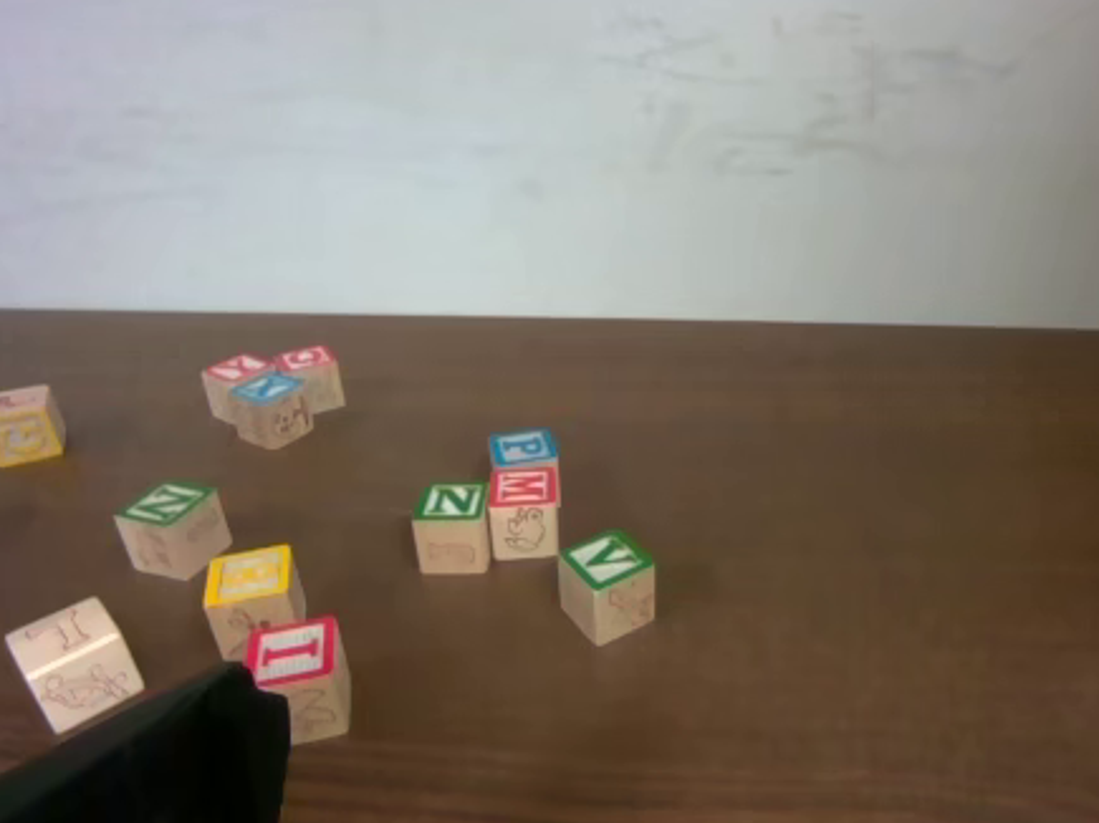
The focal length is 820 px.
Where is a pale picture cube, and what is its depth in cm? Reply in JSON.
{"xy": [170, 526], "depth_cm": 35.1}
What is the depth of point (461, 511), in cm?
36.3
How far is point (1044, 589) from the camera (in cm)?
37.1
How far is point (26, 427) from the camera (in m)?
0.436
